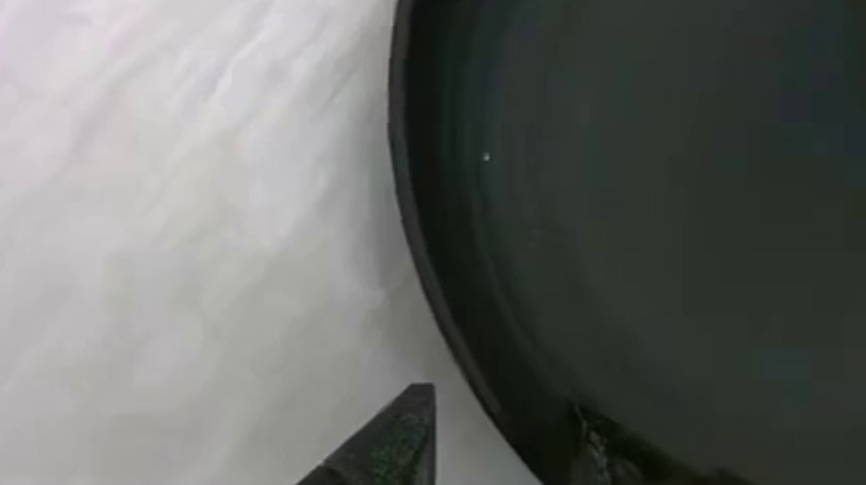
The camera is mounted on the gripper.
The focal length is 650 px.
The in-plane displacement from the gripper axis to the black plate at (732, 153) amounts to 6cm right and 3cm up.
